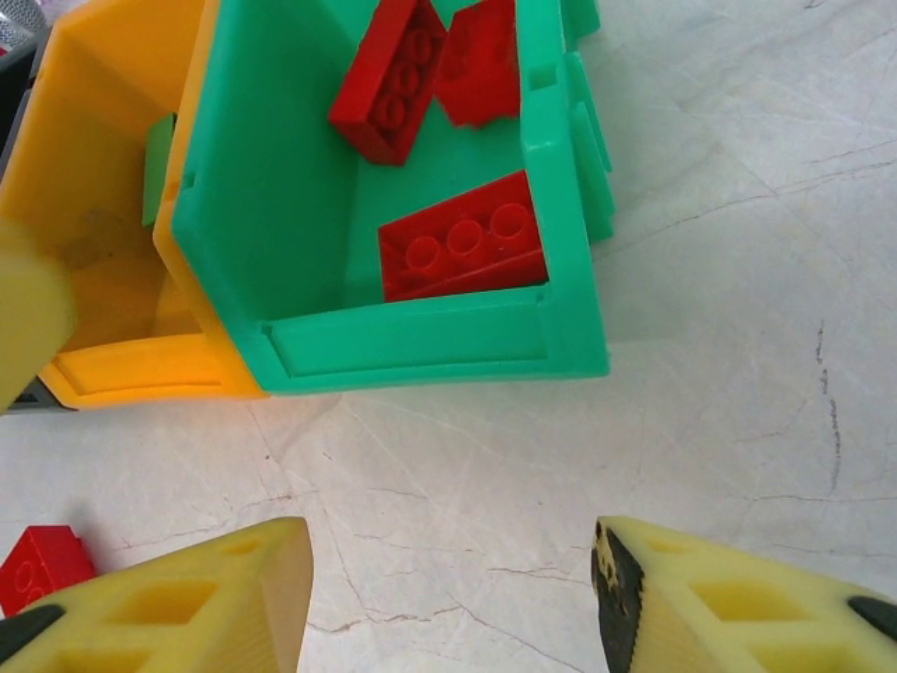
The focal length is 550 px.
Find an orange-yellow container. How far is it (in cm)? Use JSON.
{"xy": [122, 63], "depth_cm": 26.9}
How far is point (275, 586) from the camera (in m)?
0.076
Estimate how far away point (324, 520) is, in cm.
20.9
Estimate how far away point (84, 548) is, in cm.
26.6
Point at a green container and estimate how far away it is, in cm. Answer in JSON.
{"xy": [282, 213], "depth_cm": 19.9}
